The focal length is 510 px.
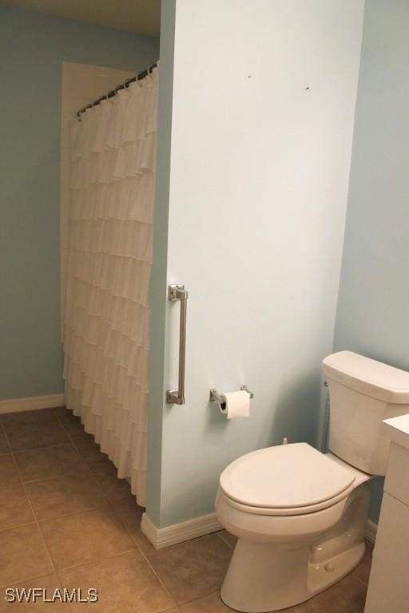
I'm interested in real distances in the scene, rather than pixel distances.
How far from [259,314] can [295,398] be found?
48 cm

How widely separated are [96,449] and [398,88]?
7.51ft

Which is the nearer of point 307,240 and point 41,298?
point 307,240

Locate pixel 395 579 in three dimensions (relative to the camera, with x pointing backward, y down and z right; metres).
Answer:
(-1.43, 0.77, 0.54)

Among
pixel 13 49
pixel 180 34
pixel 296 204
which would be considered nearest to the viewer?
pixel 180 34

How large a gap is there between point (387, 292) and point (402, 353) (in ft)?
0.83

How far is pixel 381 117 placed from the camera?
2.05 meters

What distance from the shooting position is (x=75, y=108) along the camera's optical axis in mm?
3088

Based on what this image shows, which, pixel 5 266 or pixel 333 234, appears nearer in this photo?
pixel 333 234

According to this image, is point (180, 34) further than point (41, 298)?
No

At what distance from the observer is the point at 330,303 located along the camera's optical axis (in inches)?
90.7

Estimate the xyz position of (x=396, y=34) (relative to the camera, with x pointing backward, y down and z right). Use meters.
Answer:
(-1.96, -1.05, 0.74)

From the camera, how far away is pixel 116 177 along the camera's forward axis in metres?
2.29

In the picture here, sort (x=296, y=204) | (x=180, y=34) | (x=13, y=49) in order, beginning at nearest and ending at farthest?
(x=180, y=34)
(x=296, y=204)
(x=13, y=49)

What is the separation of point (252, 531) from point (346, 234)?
1325 mm

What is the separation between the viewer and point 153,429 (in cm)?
202

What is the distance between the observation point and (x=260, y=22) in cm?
187

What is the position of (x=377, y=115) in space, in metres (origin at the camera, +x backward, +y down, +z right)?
(-2.06, -0.78, 0.71)

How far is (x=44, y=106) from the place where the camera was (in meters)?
3.02

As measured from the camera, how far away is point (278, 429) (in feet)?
7.48

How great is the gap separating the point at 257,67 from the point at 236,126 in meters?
0.24

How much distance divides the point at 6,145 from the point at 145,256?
4.93ft

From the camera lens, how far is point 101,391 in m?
2.62
